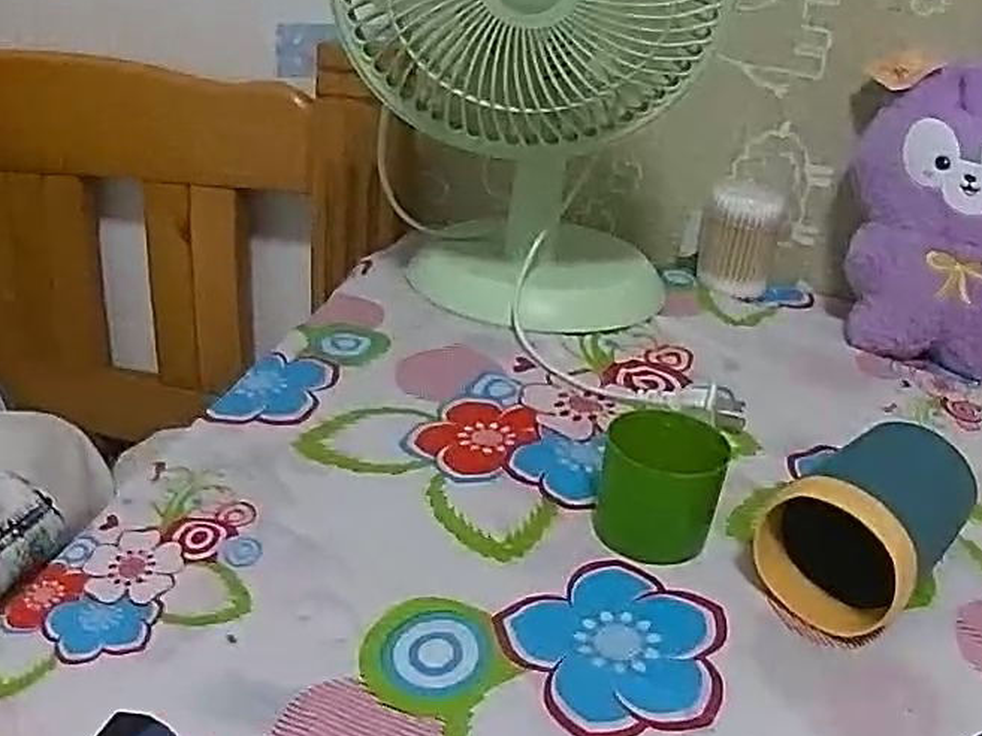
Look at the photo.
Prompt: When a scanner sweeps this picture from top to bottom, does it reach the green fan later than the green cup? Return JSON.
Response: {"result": "no"}

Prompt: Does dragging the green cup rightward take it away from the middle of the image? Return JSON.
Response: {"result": "yes"}

